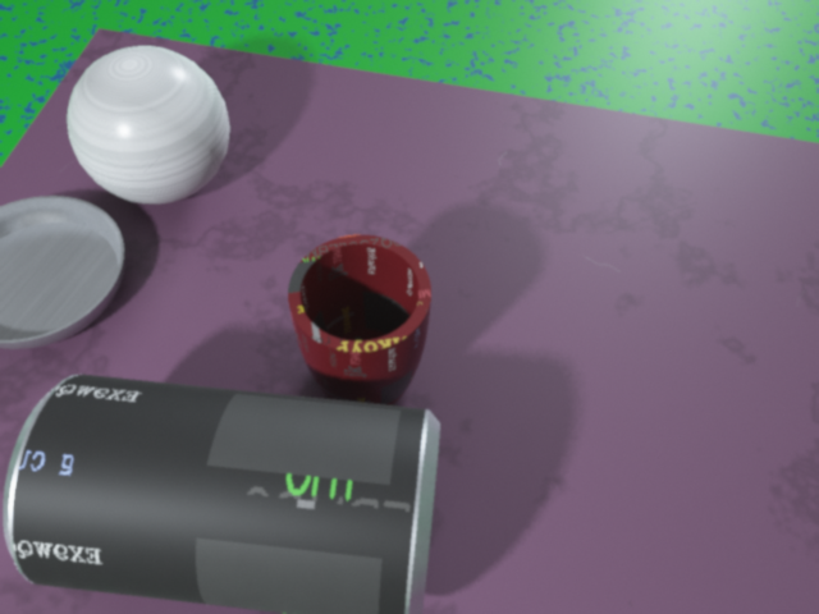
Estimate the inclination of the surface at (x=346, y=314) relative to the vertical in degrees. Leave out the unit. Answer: 9
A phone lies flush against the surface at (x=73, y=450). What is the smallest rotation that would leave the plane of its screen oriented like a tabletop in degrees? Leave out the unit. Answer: 5
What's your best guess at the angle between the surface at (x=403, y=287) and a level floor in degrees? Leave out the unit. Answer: 88
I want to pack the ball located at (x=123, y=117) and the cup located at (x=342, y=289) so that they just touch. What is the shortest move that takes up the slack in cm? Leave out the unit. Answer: 8.3
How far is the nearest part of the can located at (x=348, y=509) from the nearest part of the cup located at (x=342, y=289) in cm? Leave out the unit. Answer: 1.0
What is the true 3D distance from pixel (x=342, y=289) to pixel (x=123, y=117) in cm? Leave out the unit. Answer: 11.1
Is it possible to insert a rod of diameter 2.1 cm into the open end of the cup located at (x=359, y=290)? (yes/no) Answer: yes
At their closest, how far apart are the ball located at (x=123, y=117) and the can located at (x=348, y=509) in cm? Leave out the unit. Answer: 9.5
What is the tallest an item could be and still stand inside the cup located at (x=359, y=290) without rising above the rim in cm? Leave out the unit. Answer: 5.0
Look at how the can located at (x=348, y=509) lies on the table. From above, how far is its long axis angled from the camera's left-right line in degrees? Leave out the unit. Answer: 6
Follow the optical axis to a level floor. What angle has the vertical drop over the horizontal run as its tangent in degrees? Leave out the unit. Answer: 56
